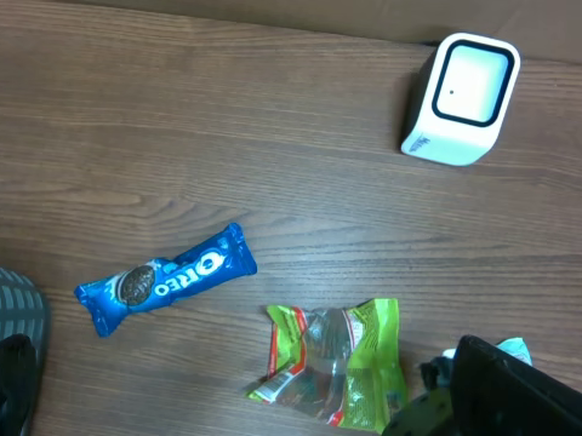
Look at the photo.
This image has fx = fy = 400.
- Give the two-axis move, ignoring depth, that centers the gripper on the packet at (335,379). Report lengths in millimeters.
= 95 right, 240 down
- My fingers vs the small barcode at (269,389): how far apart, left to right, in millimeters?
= 31 right
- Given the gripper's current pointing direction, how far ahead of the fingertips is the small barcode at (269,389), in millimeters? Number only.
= 210
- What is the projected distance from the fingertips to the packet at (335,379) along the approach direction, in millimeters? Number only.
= 207
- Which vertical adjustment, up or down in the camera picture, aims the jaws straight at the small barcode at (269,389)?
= down
